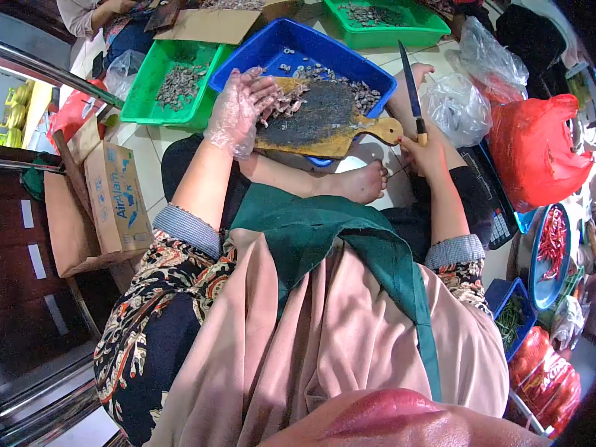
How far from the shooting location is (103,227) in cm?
48.2

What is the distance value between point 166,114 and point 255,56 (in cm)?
34.5

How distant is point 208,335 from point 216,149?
11.11 inches

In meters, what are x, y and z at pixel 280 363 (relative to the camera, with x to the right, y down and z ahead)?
(-0.010, 0.093, 0.133)

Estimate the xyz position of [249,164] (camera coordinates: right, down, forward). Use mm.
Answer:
(-101, -127, 474)

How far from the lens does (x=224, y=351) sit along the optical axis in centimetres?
12.1

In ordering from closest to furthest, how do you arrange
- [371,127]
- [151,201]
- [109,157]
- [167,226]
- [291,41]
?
[167,226]
[371,127]
[109,157]
[291,41]
[151,201]

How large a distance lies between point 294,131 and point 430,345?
430 millimetres

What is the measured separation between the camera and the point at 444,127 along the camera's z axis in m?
0.443

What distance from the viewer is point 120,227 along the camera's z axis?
48.2cm

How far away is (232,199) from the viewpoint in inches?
17.44

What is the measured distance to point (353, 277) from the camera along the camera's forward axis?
0.213 meters

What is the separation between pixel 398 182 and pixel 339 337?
20.47 inches

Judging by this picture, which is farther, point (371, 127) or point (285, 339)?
point (371, 127)

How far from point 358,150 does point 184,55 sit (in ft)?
2.253

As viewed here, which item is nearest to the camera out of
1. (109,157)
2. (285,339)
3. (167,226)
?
(285,339)

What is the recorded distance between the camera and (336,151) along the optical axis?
0.443 m

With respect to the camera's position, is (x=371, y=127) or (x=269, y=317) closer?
(x=269, y=317)

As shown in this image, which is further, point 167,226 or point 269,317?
point 167,226

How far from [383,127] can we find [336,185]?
0.172 metres

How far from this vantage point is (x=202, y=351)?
0.118 metres

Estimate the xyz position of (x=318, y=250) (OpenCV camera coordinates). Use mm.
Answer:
(19, 25, 212)

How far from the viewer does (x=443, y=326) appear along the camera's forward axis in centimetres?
18.0
